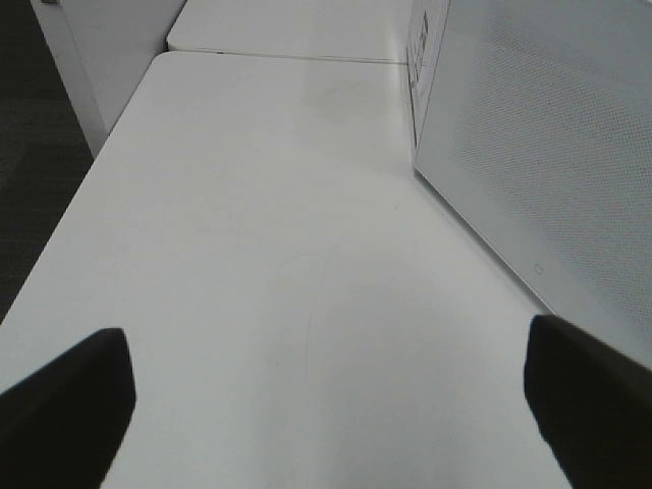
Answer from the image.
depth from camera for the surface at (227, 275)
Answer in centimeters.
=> Around 43.4cm.
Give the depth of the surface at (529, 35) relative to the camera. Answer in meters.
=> Roughly 0.349m from the viewpoint.
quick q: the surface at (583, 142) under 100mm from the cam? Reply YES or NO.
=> NO
